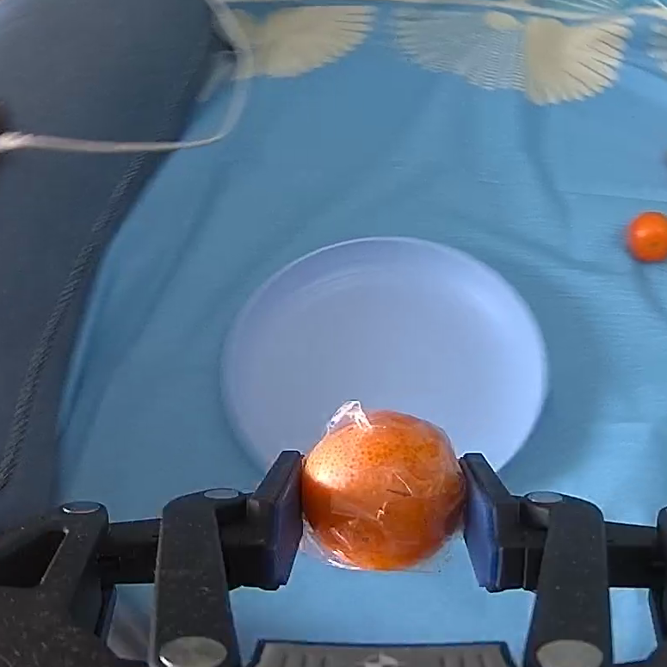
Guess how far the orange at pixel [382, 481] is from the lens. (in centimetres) 12
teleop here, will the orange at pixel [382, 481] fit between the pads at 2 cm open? No.
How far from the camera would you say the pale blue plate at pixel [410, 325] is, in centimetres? 44
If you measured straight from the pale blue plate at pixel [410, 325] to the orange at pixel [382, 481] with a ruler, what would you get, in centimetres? 31
